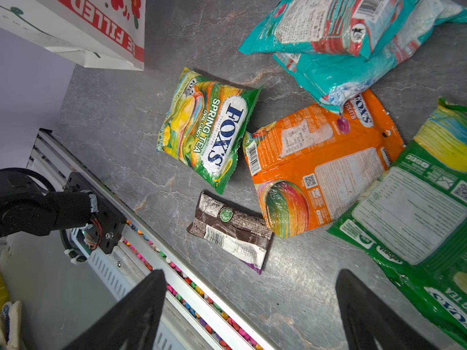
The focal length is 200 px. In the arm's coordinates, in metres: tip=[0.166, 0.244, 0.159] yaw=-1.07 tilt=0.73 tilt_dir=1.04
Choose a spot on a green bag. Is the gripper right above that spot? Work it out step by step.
Green bag: pixel (440, 206)
Going straight down, the gripper lands at: (297, 236)
Gap right in the picture ≈ 0.113 m
Gap up in the picture ≈ 0.030 m
Picture right, in the arm's axes = (cos(yaw), sin(yaw)) = (cos(-1.07), sin(-1.07)) = (0.480, -0.877)
Picture up, in the arm's axes = (-sin(yaw), cos(yaw)) = (0.877, 0.480)
Move = gap right × picture right + gap up × picture up = 0.113 × (0.480, -0.877) + 0.030 × (0.877, 0.480) = (0.081, -0.085) m
Target = tip + move = (0.166, 0.244) + (0.081, -0.085) = (0.247, 0.159) m
Length of the move = √(0.081² + (-0.085)²) = 0.117 m
Lined up (within 0.02 m)? 0.117 ≥ 0.02, so no
